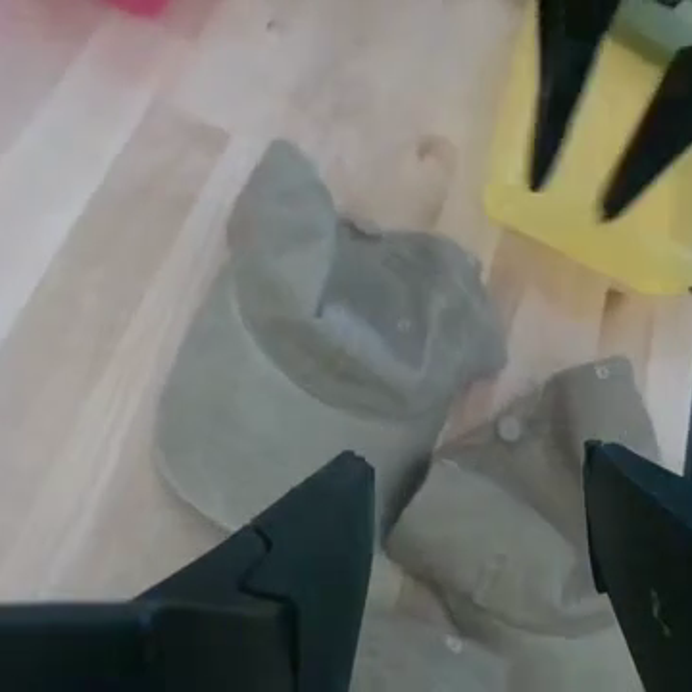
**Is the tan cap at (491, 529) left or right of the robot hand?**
right

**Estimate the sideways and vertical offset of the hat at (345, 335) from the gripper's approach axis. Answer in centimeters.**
4.5 cm to the left; 4.0 cm down

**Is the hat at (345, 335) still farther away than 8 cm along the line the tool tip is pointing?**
yes

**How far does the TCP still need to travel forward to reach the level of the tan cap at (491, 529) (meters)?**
0.172 m

